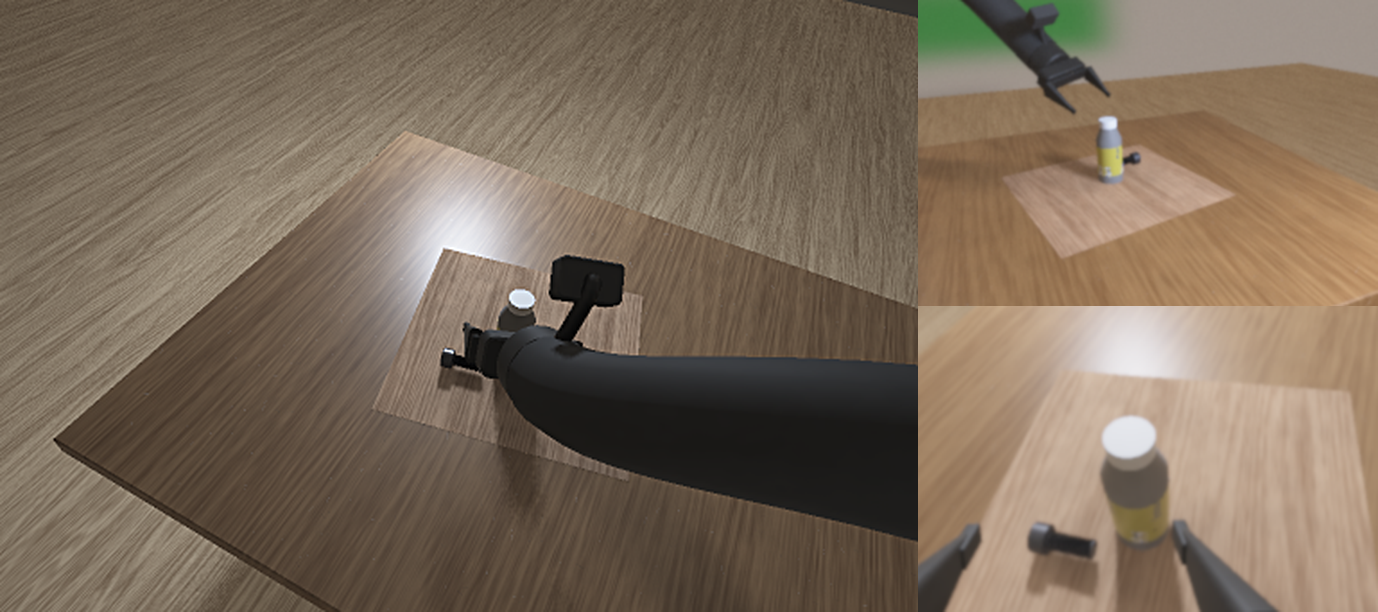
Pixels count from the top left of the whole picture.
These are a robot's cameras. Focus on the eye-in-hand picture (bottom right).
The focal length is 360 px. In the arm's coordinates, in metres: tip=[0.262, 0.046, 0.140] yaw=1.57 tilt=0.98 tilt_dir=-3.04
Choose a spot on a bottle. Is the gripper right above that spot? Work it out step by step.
Bottle: at (1136, 483)
Spot straight below the gripper: (1113, 606)
Gap right in the picture ≈ 0.027 m
Gap up in the picture ≈ 0.044 m
Picture right, in the arm's axes = (cos(yaw), sin(yaw)) = (cos(1.57), sin(1.57)) = (0.001, 1.000)
Picture up, in the arm's axes = (-sin(yaw), cos(yaw)) = (-1.000, 0.001)
Move = gap right × picture right + gap up × picture up = 0.027 × (0.001, 1.000) + 0.044 × (-1.000, 0.001) = (-0.044, 0.027) m
Goal = tip + move = (0.262, 0.046) + (-0.044, 0.027) = (0.218, 0.073) m
Length of the move = √((-0.044)² + 0.027²) = 0.052 m
Lined up (within 0.02 m)? 0.052 ≥ 0.02, so no
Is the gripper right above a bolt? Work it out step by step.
Bolt: at (1059, 541)
Spot straight below the gripper: (1113, 606)
Gap right in the picture ≈ -0.038 m
Gap up in the picture ≈ 0.044 m
Picture right, in the arm's axes = (cos(yaw), sin(yaw)) = (cos(1.57), sin(1.57)) = (0.001, 1.000)
Picture up, in the arm's axes = (-sin(yaw), cos(yaw)) = (-1.000, 0.001)
Move = gap right × picture right + gap up × picture up = -0.038 × (0.001, 1.000) + 0.044 × (-1.000, 0.001) = (-0.044, -0.038) m
Goal = tip + move = (0.262, 0.046) + (-0.044, -0.038) = (0.218, 0.008) m
Length of the move = √((-0.044)² + (-0.038)²) = 0.058 m
Lined up (within 0.02 m)? 0.058 ≥ 0.02, so no
